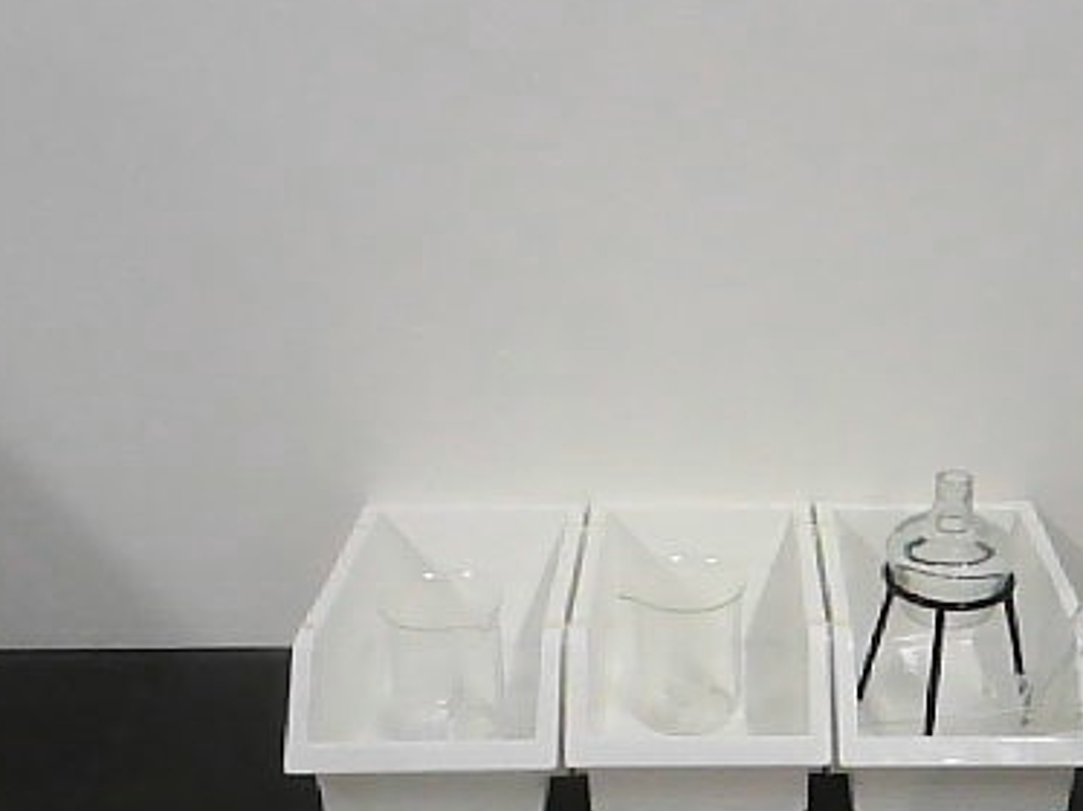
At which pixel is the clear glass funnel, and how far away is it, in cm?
(1064, 606), 88.2 cm
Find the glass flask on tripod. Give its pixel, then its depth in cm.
(948, 569), 88.8 cm
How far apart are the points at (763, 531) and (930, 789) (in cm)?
24.0
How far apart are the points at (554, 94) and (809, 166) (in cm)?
16.6
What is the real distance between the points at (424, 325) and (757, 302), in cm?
22.2
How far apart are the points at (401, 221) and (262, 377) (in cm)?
14.8
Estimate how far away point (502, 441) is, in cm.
98.5
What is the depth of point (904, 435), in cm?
98.7
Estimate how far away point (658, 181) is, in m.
0.913
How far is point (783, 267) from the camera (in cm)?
93.9
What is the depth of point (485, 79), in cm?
88.5
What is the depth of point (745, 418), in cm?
98.1
